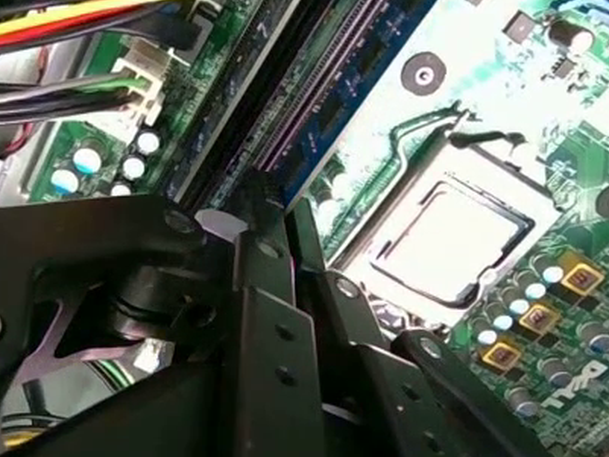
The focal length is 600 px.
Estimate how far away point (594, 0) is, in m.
0.14
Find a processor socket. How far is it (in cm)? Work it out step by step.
Location: (463, 214)
Opposite edges: (397, 305), (503, 164)
Apparent size = √((503 - 397)² + (305 - 164)²) = 176 px
Actual size ≈ 5.4 cm
Depth = focal length × actual size / apparent size = 600 × 5.4 / 176 = 18.4 cm
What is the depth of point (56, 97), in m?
0.13
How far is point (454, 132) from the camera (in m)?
0.17
